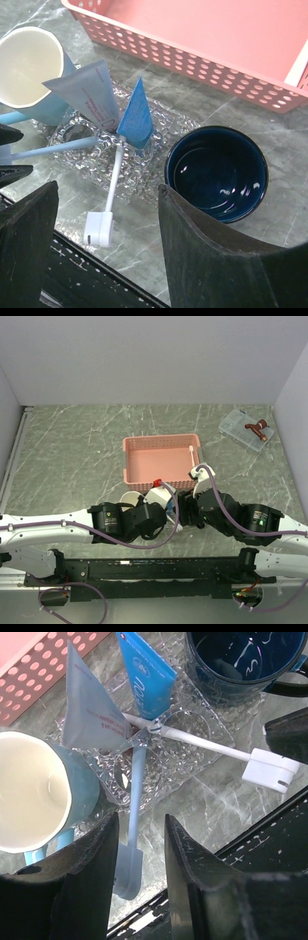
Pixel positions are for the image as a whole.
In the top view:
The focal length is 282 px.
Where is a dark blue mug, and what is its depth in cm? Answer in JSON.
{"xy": [217, 171], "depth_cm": 32.5}
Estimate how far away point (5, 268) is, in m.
0.081
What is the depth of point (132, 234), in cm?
34.3
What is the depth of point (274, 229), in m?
0.316
